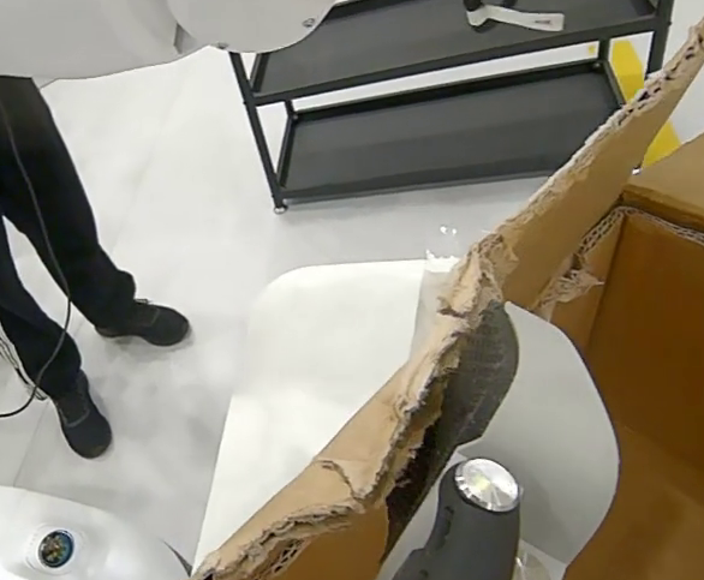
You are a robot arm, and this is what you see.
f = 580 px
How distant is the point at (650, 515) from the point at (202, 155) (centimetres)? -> About 155.8 centimetres, straight-line.
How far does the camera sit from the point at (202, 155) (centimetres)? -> Maybe 168.1 centimetres.
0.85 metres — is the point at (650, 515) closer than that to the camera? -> yes
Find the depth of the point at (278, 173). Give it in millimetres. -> About 1487 millimetres.
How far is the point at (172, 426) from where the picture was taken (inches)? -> 44.4 inches, roughly.
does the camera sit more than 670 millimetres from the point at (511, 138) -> yes
